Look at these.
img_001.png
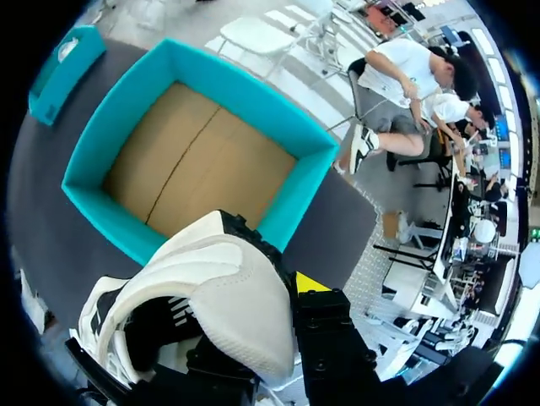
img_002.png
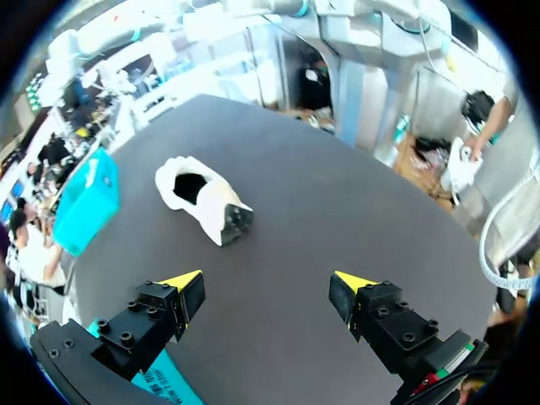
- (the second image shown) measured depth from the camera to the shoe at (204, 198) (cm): 26.3
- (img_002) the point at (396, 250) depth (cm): 26.3
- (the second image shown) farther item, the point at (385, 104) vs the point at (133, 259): point at (385, 104)
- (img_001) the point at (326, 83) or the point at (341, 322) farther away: point at (326, 83)
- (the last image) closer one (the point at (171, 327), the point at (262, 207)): point at (171, 327)
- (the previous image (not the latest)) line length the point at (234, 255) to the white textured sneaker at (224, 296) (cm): 2.5
